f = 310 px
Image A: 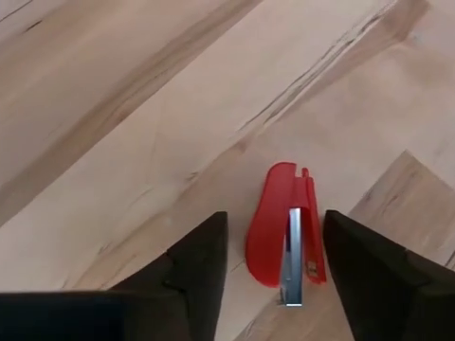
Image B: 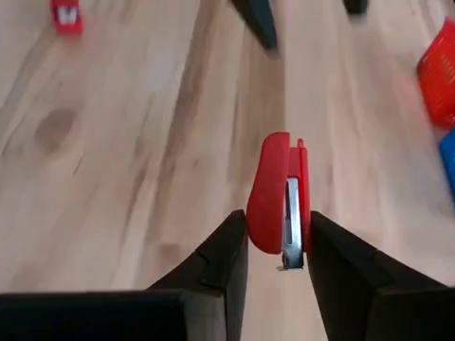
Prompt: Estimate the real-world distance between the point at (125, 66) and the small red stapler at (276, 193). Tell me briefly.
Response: I'd say 182 mm.

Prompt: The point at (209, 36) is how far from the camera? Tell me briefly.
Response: It's roughly 274 mm from the lens.

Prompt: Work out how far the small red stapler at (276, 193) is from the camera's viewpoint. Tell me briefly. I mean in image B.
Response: Its depth is about 97 mm.

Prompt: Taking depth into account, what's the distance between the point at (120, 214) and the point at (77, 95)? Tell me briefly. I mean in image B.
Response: They're about 87 mm apart.

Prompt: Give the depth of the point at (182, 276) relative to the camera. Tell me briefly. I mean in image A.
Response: Looks like 65 mm.

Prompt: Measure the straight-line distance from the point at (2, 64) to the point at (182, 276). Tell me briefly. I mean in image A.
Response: Best guess: 122 mm.

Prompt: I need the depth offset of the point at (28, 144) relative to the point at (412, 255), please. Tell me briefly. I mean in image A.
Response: 53 mm behind.

